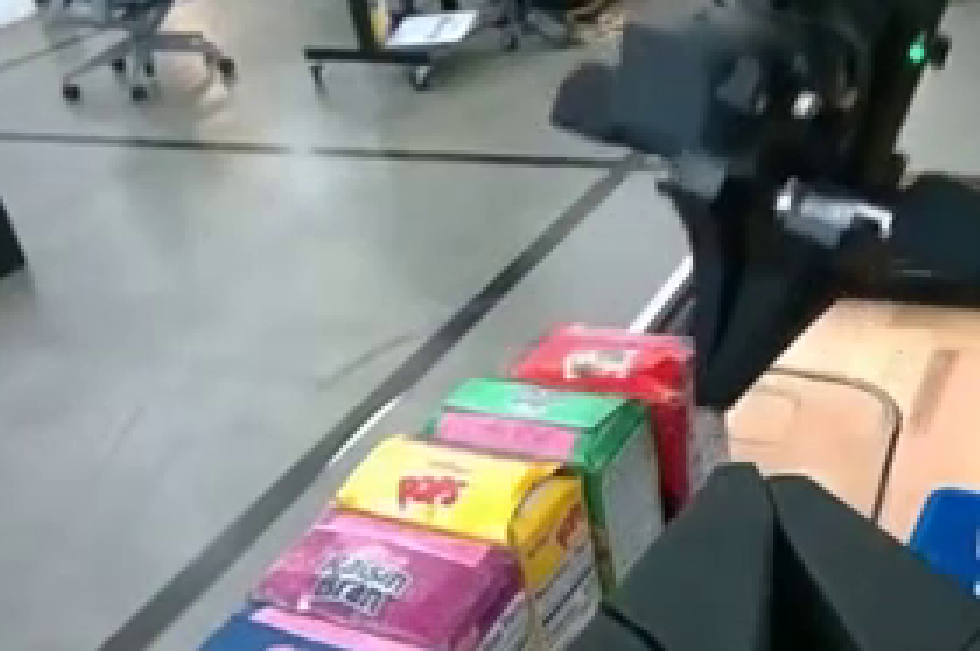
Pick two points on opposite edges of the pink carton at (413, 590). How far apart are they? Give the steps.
Physical span: about 7.3 cm
Opposite edges: (303, 538), (524, 644)
Span in the image = sqrt((524 - 303)^2 + (644 - 538)^2) = 245 px
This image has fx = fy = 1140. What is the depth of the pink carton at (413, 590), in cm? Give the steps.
Depth = focal length * physical span / span in the image = 1140 * 7.3 / 245 = 34.0 cm
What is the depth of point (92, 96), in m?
4.520
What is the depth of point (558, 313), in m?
2.549
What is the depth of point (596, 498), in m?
0.371
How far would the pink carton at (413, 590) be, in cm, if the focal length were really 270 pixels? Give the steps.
Depth = focal length * physical span / span in the image = 270 * 7.3 / 245 = 8.0 cm
